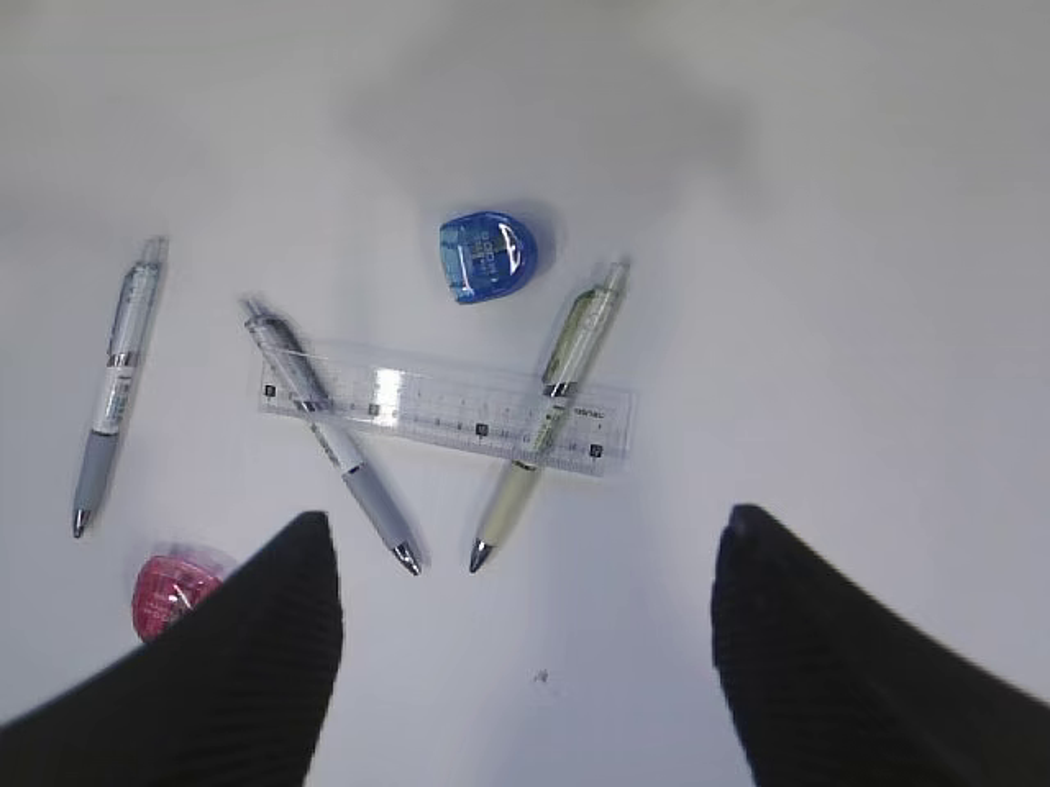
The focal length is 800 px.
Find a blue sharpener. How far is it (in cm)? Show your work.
Pixel: (489, 254)
Edge pixels: (443, 266), (535, 243)
Apparent span = sqrt((535 - 443)^2 + (266 - 243)^2) = 95 px
True span: about 4.1 cm
Distance = focal length * true span / apparent span = 800 * 4.1 / 95 = 34.5 cm
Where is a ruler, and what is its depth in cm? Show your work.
Pixel: (399, 394)
Edge pixels: (325, 384), (629, 436)
Apparent span = sqrt((629 - 325)^2 + (436 - 384)^2) = 308 px
True span: about 14.0 cm
Distance = focal length * true span / apparent span = 800 * 14.0 / 308 = 36.4 cm
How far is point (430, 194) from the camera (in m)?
0.360
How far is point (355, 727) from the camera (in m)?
0.380
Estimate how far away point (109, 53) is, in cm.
39.0
